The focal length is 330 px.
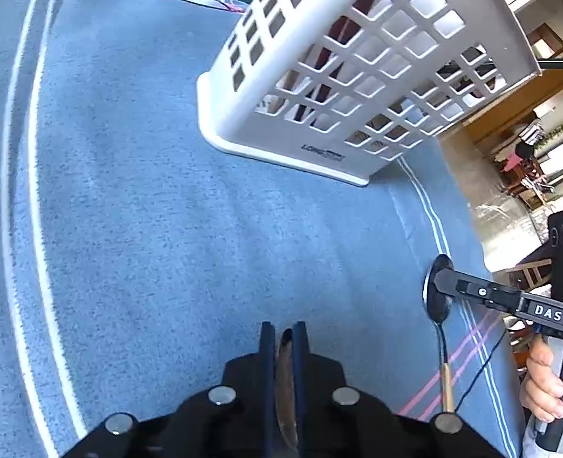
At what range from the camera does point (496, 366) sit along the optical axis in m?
0.27

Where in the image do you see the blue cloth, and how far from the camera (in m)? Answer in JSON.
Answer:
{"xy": [118, 207], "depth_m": 0.124}

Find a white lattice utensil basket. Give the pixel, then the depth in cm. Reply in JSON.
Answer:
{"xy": [366, 44], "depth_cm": 12.6}

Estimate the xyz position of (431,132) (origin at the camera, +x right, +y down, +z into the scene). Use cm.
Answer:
(9.8, -6.5, 19.7)

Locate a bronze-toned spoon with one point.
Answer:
[285, 389]

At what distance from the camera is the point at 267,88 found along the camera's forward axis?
14.5 cm

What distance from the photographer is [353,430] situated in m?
0.06

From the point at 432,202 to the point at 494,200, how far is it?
154.29 inches

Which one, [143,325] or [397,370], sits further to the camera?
[397,370]

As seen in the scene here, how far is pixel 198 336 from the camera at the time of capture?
12.0 centimetres

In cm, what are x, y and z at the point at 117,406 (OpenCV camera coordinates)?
(-5.5, 5.8, 8.9)

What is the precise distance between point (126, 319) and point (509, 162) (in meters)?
4.71

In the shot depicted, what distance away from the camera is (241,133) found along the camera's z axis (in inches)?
6.77

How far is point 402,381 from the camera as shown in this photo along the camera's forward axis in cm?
17.8

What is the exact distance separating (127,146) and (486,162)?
4633 millimetres

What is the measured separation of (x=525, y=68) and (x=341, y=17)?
11.9cm

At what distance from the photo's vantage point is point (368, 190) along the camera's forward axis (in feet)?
0.82

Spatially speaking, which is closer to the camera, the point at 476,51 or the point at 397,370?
the point at 476,51

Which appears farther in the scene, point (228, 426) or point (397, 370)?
point (397, 370)

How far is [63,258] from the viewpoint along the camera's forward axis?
10.1 cm
